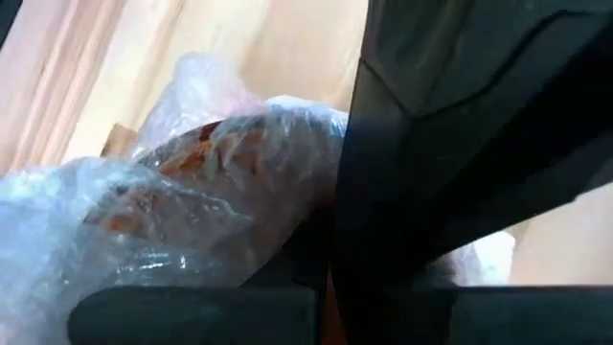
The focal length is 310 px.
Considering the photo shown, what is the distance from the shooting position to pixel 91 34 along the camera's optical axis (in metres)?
0.111

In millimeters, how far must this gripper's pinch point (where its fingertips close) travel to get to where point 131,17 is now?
105

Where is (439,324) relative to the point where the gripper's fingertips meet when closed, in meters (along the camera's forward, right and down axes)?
(-0.071, 0.006, 0.000)

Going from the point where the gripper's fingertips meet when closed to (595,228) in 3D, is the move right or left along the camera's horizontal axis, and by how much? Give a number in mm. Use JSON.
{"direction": "right", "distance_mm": 128}

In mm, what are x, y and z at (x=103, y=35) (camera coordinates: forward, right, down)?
(112, -74, -50)

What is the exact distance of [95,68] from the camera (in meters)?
0.113

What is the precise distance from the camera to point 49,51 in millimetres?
111

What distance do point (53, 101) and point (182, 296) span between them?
0.390 feet

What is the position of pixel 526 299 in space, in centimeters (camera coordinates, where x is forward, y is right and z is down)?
(3.6, 2.6, 1.5)

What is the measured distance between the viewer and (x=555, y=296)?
0.036 metres

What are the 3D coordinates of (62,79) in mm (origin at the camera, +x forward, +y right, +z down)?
(113, -89, -35)

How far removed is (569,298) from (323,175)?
7.9 centimetres

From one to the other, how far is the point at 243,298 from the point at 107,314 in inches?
0.62

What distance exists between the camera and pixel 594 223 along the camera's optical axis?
0.148 meters

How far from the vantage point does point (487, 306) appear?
3.6cm

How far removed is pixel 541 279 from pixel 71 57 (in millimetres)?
225

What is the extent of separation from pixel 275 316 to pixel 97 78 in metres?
0.119

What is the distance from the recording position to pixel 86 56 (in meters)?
0.112

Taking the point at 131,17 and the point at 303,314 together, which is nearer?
the point at 303,314

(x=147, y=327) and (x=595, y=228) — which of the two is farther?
(x=595, y=228)

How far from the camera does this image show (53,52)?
111mm

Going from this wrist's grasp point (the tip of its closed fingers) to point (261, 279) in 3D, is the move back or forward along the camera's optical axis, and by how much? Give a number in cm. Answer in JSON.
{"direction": "back", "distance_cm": 4.9}

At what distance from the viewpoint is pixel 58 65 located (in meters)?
0.112

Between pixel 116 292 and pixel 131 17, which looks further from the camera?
pixel 131 17

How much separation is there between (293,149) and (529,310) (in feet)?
0.266
